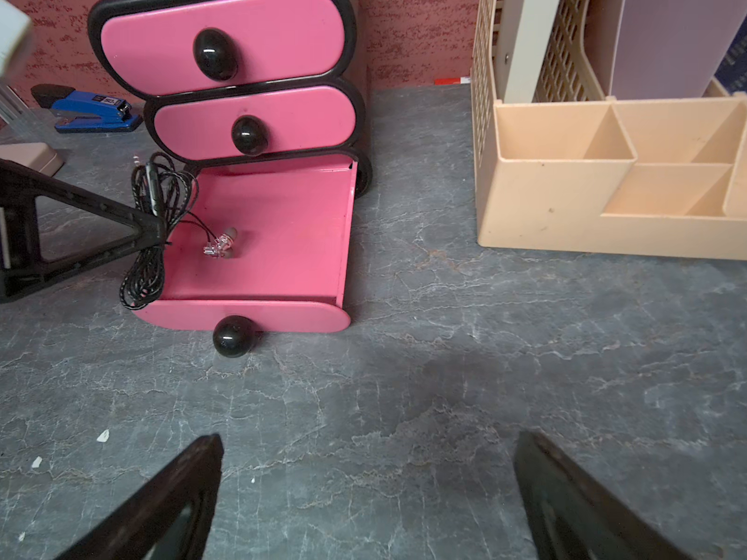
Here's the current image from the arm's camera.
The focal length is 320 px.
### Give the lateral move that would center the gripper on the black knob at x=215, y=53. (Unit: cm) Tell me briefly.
Something like 10.2 centimeters left.

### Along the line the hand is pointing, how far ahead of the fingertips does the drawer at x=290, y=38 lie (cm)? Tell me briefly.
20.8 centimeters from the fingertips.

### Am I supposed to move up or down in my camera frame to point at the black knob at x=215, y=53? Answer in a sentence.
It's up.

